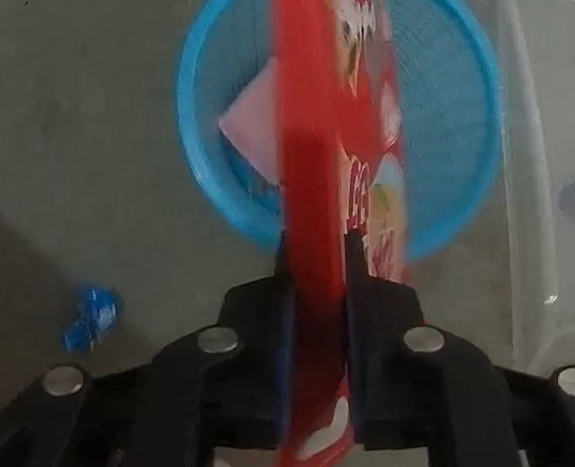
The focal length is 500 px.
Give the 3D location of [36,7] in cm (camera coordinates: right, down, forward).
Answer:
(-31.9, -26.0, 51.4)

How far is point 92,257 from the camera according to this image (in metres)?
0.536

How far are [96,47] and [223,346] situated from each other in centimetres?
54.5

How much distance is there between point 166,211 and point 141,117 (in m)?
0.109

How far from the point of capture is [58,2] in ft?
1.696

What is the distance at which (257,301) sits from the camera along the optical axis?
0.317 ft

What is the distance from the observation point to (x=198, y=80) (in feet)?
1.134

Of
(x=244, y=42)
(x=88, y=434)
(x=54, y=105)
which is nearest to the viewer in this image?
(x=88, y=434)

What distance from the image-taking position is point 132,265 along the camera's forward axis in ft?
1.777

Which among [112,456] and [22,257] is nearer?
[112,456]

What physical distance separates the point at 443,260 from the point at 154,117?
377 mm

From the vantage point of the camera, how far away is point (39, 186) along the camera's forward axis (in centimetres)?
52.6

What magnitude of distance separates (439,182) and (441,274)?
0.209 meters

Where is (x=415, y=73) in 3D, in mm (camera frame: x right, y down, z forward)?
(113, -139, 413)

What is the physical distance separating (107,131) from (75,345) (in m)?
0.245

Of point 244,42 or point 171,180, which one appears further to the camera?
point 171,180

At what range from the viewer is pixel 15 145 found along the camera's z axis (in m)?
0.520

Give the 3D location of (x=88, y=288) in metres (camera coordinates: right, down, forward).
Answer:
(-0.223, 0.070, 0.534)

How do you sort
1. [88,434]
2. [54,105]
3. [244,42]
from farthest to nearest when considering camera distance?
1. [54,105]
2. [244,42]
3. [88,434]

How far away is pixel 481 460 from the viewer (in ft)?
0.189

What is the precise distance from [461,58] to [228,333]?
0.362m

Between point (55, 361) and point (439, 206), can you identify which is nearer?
point (439, 206)

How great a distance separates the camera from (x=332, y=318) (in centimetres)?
10.4
